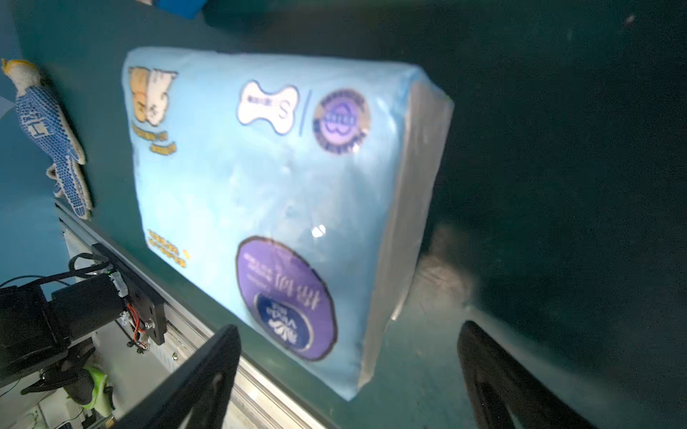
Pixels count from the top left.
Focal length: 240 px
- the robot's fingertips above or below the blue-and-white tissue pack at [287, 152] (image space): below
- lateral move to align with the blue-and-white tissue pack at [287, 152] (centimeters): left: 1.6
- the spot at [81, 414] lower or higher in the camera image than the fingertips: lower
